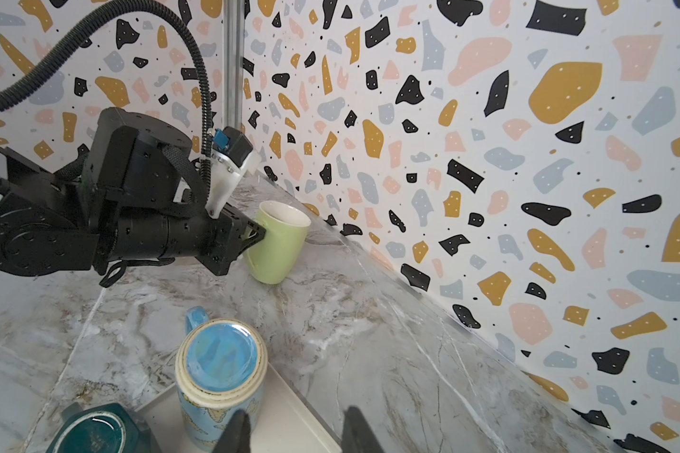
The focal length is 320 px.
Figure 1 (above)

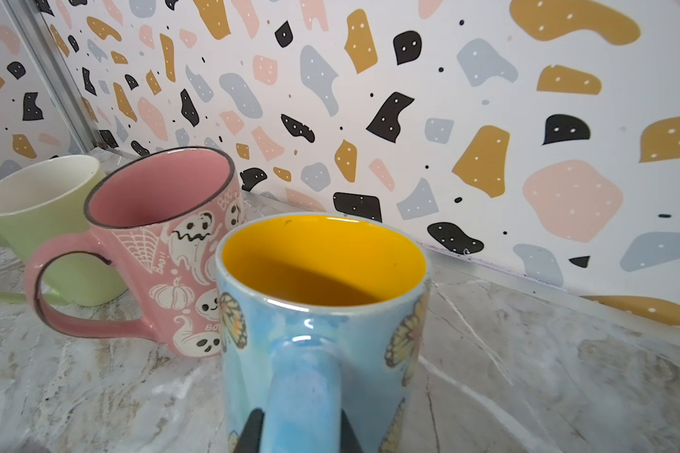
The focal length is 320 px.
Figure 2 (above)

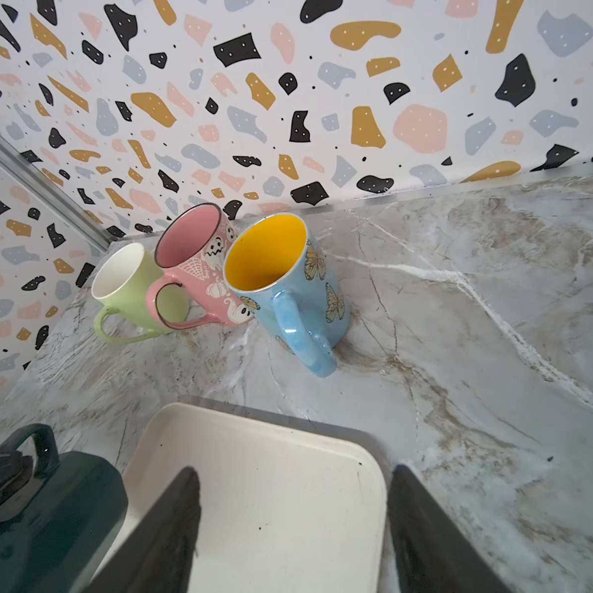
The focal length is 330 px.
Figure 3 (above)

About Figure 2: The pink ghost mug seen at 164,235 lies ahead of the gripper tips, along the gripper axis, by 86 millimetres.
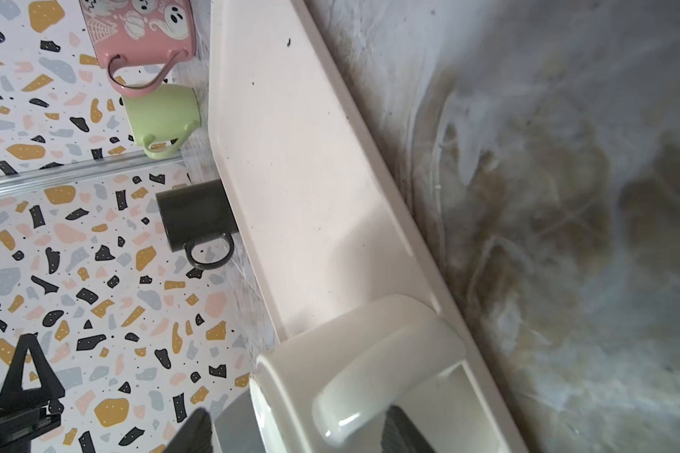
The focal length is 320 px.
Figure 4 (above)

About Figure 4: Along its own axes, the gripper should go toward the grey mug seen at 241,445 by 42 millimetres to the left and 158 millimetres down.
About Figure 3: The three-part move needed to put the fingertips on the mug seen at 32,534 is 168 millimetres to the left, 141 millimetres down and 67 millimetres forward.
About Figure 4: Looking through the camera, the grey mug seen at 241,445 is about 250 millimetres away.
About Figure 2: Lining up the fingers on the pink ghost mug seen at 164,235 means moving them 66 millimetres to the left and 17 millimetres up.
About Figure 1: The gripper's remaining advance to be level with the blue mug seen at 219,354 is 162 millimetres.
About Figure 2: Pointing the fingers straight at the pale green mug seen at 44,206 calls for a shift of 168 millimetres to the left and 10 millimetres up.
